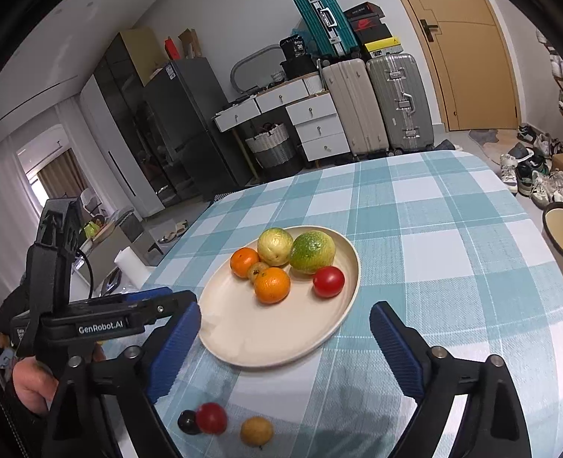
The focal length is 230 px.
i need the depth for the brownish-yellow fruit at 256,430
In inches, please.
4.9 inches

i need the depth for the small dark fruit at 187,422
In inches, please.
5.5 inches

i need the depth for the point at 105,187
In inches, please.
106.2 inches

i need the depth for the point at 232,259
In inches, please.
12.1 inches

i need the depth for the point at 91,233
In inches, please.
43.1 inches

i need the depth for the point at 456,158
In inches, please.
13.4 inches

